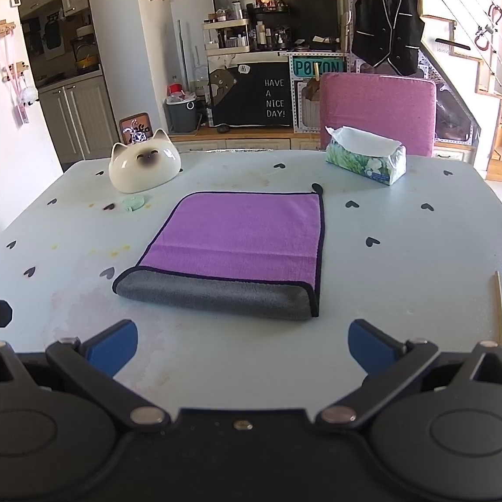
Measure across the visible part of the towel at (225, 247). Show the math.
Actual size ~ 29.1 cm
Edges: (149, 243), (321, 254)
Size in the image = sqrt((321 - 149)**2 + (254 - 243)**2) = 172 px
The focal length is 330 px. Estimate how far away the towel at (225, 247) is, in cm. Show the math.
Distance from the camera = focal length * actual size / size in the image = 330 * 29.1 / 172 = 55.8 cm
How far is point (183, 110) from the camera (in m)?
2.29
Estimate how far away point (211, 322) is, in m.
0.41
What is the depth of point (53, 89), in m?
2.26
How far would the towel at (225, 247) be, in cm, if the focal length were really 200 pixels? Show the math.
Distance from the camera = focal length * actual size / size in the image = 200 * 29.1 / 172 = 33.8 cm
